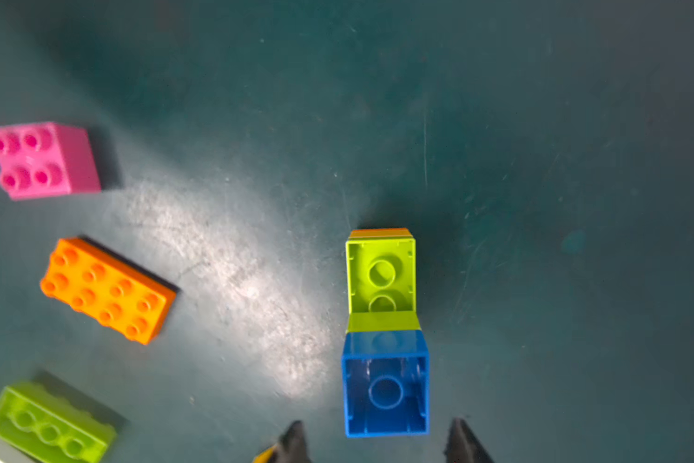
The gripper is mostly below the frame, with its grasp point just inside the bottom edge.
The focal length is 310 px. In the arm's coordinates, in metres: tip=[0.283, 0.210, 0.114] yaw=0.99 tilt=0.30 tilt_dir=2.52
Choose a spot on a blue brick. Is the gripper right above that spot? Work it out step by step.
Blue brick: at (384, 384)
Going straight down, the gripper lands at: (372, 384)
Gap right in the picture ≈ 0.005 m
Gap up in the picture ≈ 0.000 m
Picture right, in the arm's axes = (cos(yaw), sin(yaw)) = (cos(0.99), sin(0.99)) = (0.549, 0.836)
Picture up, in the arm's axes = (-sin(yaw), cos(yaw)) = (-0.836, 0.549)
Move = gap right * picture right + gap up * picture up = 0.005 * (0.549, 0.836) + 0.000 * (-0.836, 0.549) = (0.003, 0.004) m
Target = tip + move = (0.283, 0.210) + (0.003, 0.004) = (0.286, 0.214) m
Length of the move = sqrt(0.003^2 + 0.004^2) = 0.005 m
Lined up (within 0.02 m)? 0.005 < 0.02, so yes
